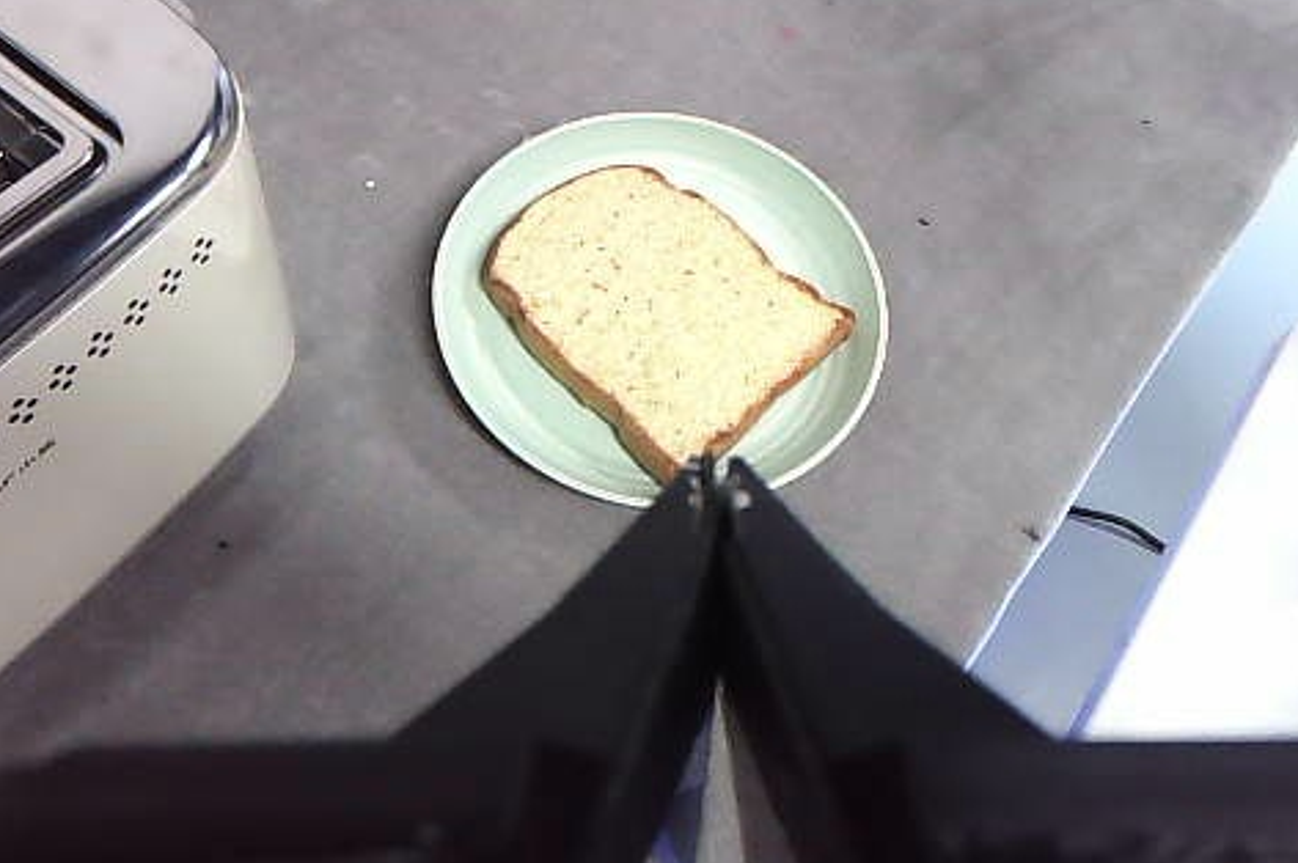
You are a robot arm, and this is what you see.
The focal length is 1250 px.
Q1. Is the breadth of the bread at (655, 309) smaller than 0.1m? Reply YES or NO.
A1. NO

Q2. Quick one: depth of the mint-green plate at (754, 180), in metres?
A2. roughly 0.61m

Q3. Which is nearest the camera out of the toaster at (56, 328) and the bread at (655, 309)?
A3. the toaster

